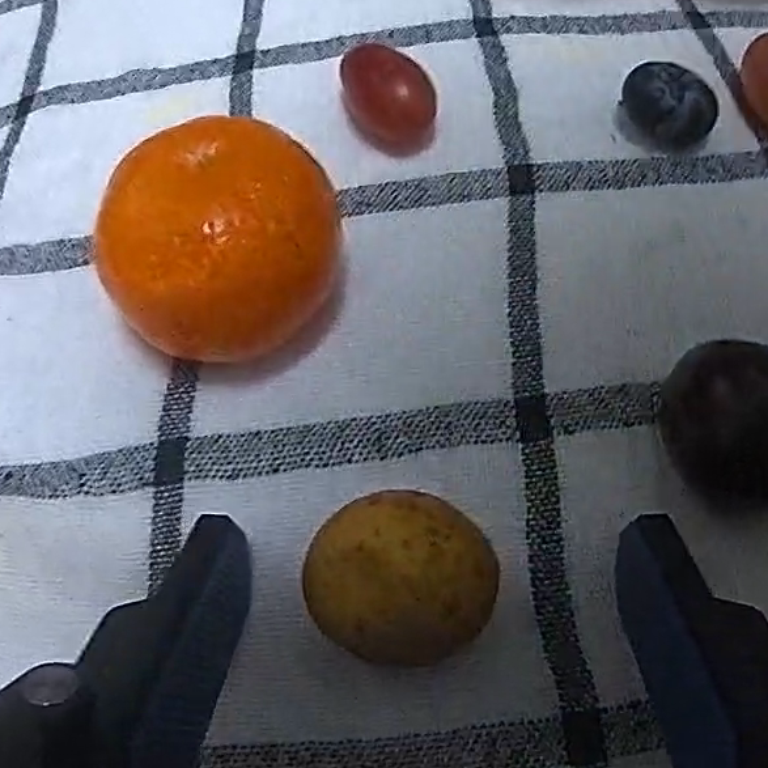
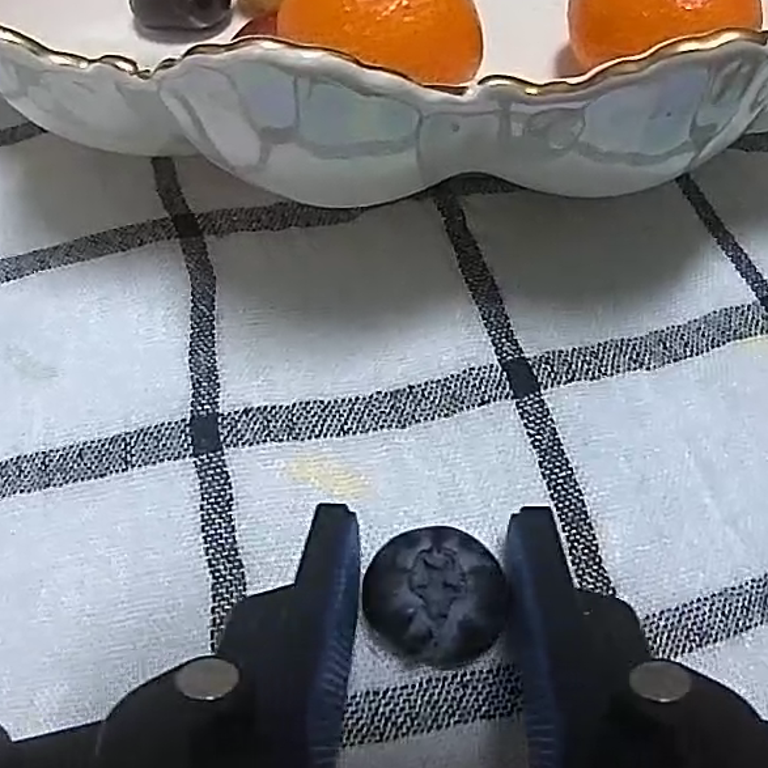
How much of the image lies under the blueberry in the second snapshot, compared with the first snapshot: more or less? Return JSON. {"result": "less"}
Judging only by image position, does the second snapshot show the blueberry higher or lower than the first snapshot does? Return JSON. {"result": "lower"}
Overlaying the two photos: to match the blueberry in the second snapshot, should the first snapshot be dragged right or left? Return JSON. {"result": "left"}
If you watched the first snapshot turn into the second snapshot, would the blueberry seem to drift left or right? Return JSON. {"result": "left"}
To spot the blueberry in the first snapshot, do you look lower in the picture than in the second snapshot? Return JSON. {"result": "no"}
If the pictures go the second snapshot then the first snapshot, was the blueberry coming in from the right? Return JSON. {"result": "no"}
